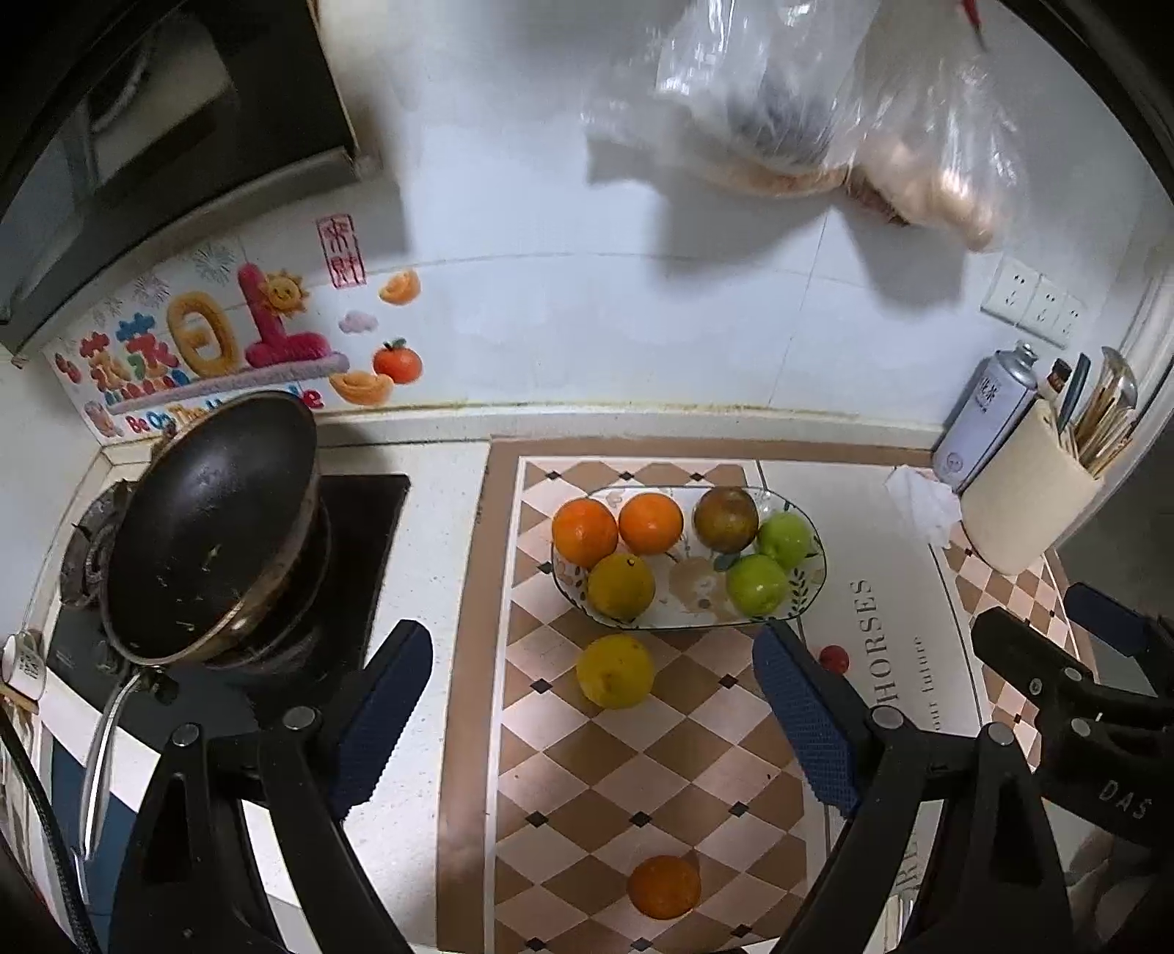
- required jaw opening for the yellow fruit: 2.4 inches
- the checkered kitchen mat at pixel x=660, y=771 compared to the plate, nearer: the checkered kitchen mat
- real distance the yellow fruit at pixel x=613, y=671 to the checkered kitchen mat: 4.1 inches
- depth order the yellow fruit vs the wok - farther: the wok
